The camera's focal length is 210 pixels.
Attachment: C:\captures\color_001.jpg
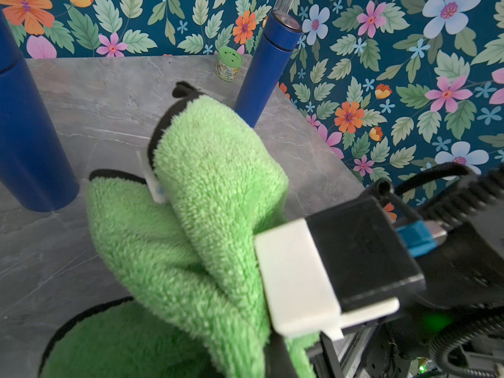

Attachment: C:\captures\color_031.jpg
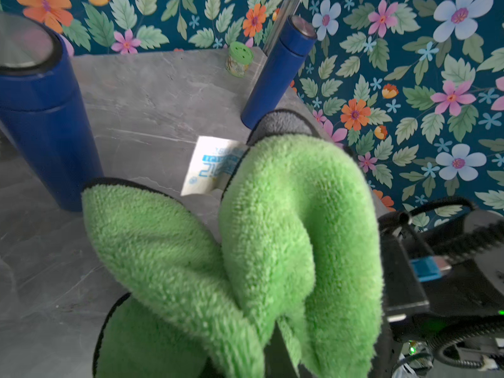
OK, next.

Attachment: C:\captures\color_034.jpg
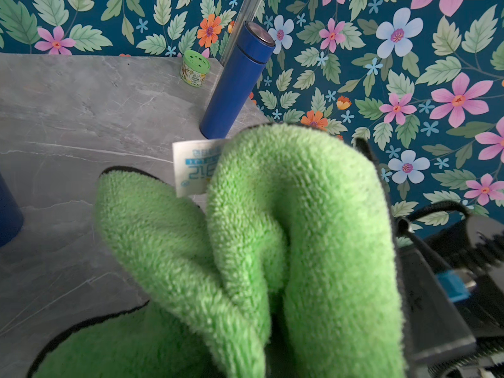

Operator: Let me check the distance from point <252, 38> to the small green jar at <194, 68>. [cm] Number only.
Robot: 23.4
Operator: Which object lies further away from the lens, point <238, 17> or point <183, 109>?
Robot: point <238, 17>
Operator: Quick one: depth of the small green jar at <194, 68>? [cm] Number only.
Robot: 52.1
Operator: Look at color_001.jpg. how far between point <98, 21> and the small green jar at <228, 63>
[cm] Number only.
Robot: 27.7
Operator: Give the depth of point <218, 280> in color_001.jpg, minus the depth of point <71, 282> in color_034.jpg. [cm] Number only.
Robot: -17.7
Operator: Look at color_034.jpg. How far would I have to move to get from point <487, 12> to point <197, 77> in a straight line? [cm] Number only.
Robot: 58.2
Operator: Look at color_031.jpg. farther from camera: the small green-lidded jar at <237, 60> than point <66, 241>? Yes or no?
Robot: yes
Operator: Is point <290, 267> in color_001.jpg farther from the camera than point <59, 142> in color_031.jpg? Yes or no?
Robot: no
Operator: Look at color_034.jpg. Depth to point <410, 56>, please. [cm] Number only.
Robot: 45.9
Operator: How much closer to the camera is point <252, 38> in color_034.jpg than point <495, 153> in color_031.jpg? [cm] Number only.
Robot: 9.8
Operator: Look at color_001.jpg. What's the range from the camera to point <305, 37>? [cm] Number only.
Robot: 62.6
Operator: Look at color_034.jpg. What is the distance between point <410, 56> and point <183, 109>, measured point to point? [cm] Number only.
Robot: 51.3
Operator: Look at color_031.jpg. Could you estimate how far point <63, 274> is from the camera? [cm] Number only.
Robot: 27.2
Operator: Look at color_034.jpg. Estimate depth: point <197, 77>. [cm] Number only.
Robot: 53.5
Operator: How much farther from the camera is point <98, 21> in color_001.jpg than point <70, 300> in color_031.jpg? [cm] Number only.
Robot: 16.0
